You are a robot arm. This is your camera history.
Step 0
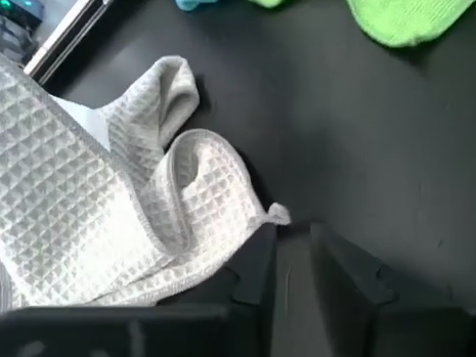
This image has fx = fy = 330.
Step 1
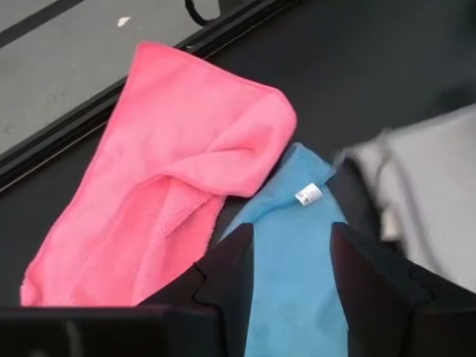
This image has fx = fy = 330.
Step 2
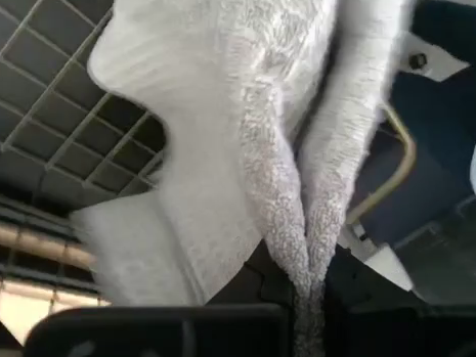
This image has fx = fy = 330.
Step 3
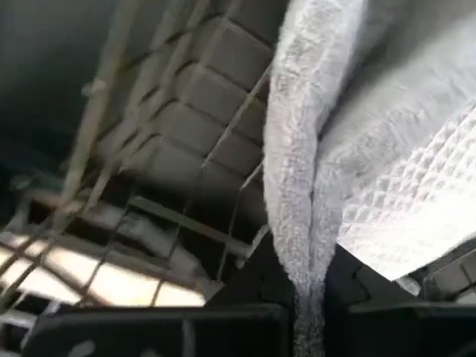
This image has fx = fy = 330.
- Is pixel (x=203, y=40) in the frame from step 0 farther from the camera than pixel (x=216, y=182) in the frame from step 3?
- Yes
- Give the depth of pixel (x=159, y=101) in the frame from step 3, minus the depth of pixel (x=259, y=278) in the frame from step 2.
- 11.9 cm
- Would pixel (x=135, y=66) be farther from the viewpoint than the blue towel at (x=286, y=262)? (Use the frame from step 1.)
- Yes
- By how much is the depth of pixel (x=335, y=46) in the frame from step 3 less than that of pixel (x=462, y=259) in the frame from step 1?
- 20.9 cm
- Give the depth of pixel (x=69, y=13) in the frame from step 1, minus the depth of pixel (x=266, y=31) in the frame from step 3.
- 129.8 cm
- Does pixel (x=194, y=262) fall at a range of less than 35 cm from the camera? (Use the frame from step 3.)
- Yes
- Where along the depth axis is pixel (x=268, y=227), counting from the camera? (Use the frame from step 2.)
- 8.1 cm
